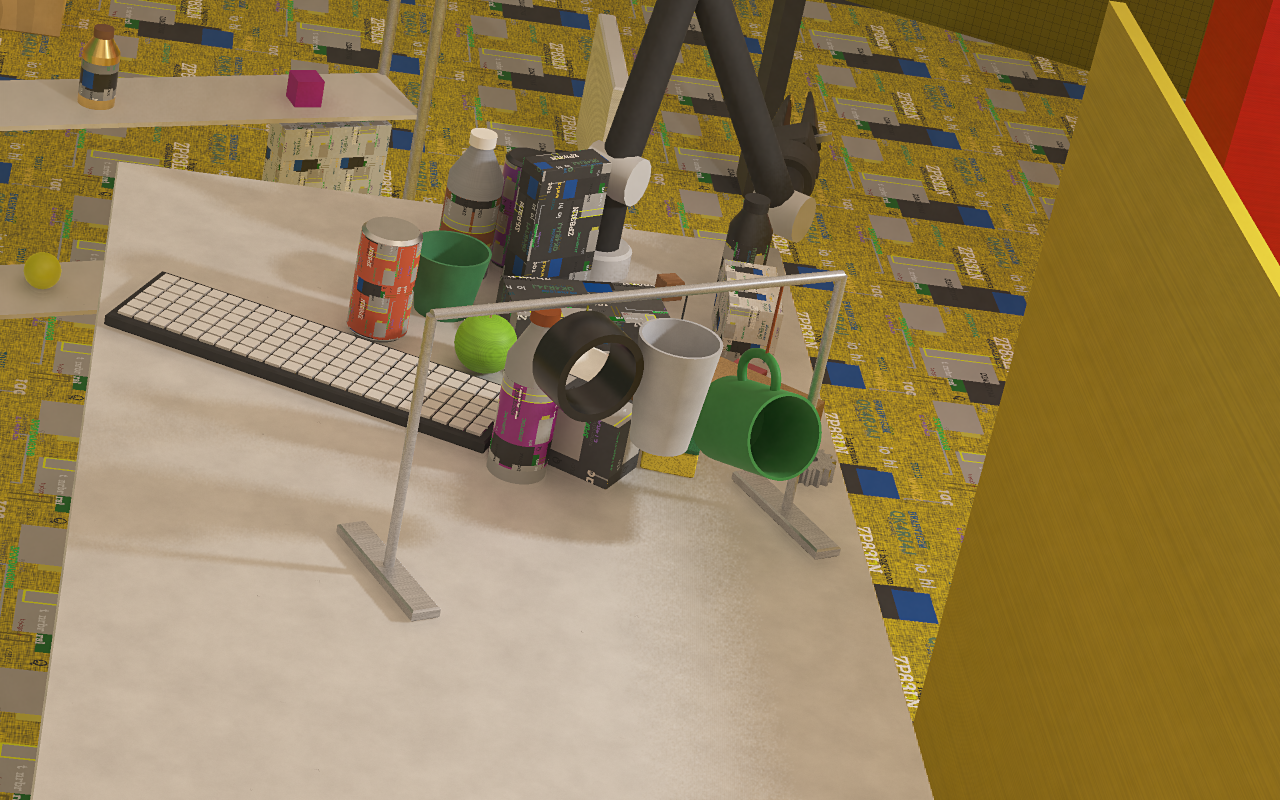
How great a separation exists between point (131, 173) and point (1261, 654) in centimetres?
144.7

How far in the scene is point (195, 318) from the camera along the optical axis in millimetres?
3369

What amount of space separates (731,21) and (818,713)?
0.985m

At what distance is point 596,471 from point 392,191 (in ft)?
7.536

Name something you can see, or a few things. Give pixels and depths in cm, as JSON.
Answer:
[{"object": "box", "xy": [746, 313], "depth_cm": 350.6}]

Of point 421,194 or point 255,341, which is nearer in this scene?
point 255,341

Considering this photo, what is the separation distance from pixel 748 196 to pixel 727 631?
761mm

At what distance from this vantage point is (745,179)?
5702 millimetres

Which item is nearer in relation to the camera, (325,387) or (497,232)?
(325,387)

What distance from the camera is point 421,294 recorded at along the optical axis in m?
3.494

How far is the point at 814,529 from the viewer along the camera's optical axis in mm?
3227

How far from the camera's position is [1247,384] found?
10.248ft

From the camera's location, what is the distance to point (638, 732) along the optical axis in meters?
2.866

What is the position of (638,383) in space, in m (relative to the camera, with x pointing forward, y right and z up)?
(2.998, -0.001, 0.015)

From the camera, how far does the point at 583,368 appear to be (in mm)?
3459

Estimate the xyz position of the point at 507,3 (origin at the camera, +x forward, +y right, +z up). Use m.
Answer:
(6.340, -0.263, 0.786)

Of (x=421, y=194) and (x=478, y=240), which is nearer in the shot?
(x=478, y=240)

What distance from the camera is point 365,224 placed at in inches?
133.93
